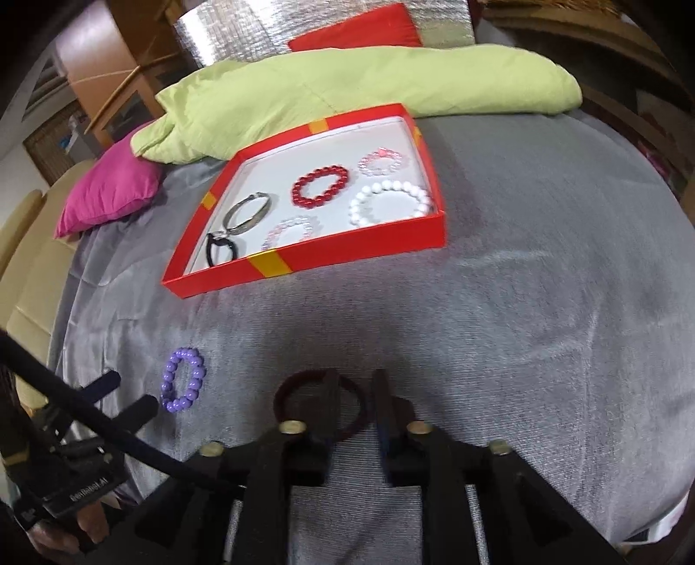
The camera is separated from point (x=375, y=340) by 15.6 cm.
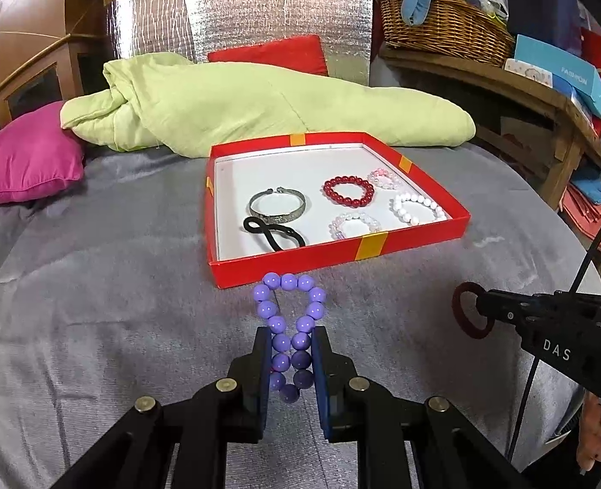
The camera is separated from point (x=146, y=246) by 25.1 cm.
